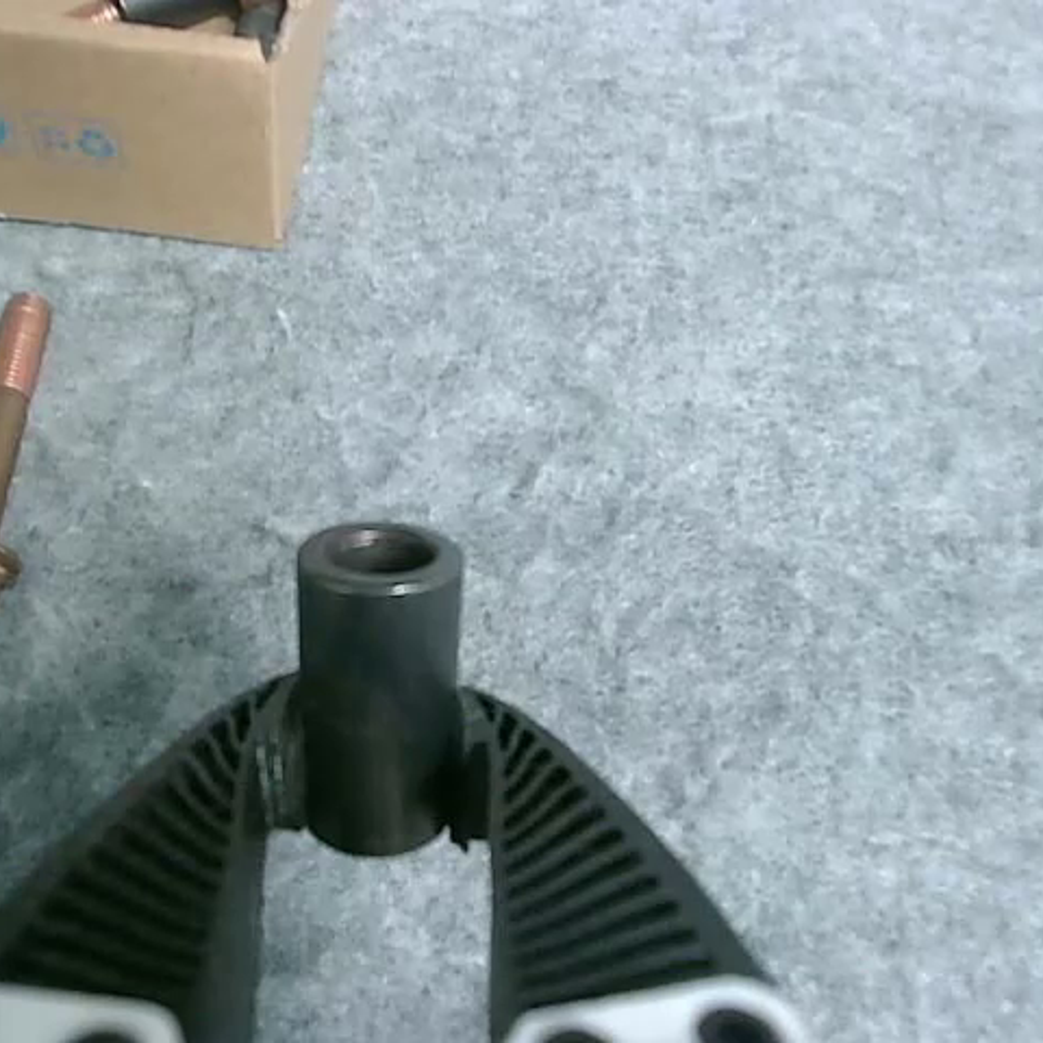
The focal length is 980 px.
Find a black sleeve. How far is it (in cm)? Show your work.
Pixel: (379, 655)
Edges: (380, 522), (380, 855)
Size in pixels = 855 - 522 = 333 px
True size ~ 4.1 cm
Distance = focal length * true size / size in pixels = 980 * 4.1 / 333 = 12.1 cm
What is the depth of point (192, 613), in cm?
18.4
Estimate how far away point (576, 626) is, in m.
0.188
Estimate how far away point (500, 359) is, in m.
0.220
